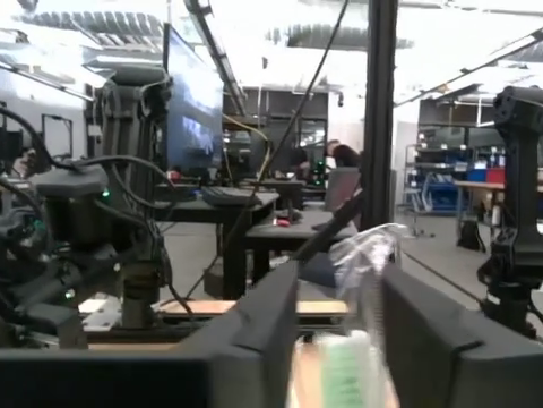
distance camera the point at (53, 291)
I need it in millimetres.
About 330 millimetres.
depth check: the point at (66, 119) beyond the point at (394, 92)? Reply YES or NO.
YES
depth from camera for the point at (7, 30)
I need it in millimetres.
Its depth is about 4568 millimetres.
